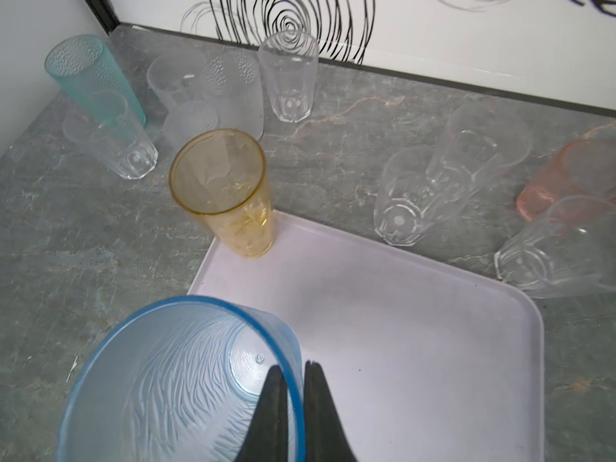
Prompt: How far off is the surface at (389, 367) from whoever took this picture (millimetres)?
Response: That's 284 mm.

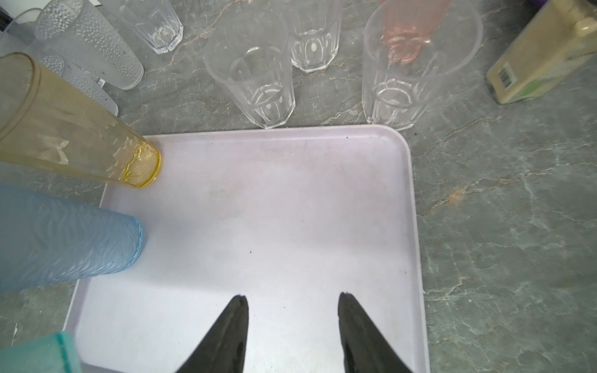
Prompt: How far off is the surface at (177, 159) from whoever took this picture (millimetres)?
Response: That's 285 mm.

